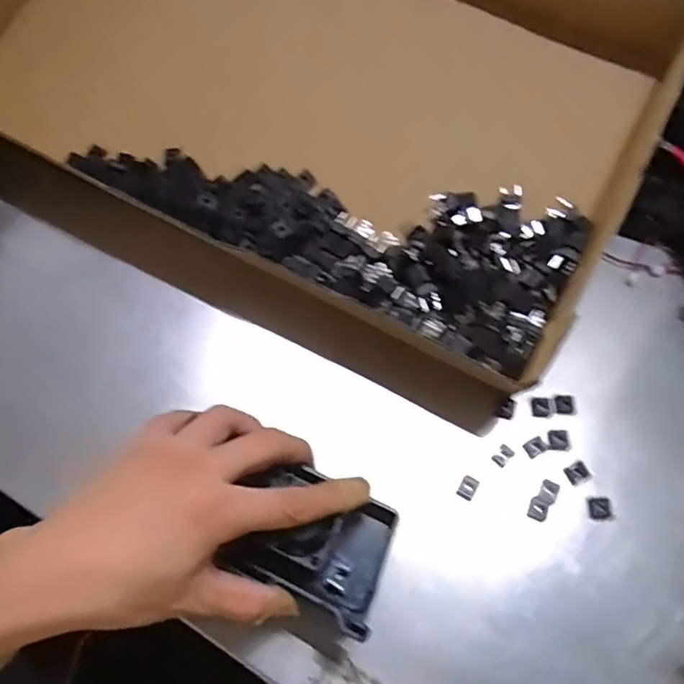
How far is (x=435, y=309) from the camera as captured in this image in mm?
385

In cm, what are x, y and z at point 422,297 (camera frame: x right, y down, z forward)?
(5.4, -3.0, 38.2)

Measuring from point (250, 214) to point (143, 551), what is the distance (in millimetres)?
260

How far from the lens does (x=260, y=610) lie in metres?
0.286

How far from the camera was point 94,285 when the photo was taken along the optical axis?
0.423m

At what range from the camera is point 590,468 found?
36.3 centimetres

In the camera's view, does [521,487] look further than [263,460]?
Yes

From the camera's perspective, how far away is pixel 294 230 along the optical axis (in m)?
0.418

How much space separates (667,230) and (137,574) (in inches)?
18.07

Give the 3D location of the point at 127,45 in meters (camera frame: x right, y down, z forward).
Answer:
(-0.228, -0.315, 0.600)

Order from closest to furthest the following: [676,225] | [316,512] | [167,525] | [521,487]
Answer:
[167,525] < [316,512] < [521,487] < [676,225]

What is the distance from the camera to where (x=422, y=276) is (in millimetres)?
389

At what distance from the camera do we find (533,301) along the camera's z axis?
392mm

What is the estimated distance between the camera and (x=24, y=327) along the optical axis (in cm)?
42.4

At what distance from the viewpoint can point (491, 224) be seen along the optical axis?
39.4 cm

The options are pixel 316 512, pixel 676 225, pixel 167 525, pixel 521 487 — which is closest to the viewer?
pixel 167 525

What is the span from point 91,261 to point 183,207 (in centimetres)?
8.0

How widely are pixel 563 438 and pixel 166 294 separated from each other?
0.973 feet

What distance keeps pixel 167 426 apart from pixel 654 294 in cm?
36.8

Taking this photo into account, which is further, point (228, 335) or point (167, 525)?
point (228, 335)

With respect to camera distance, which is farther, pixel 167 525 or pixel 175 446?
pixel 175 446

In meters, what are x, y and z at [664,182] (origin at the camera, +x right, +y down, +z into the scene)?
(0.260, -0.128, 0.454)

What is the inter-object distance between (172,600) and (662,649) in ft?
0.891
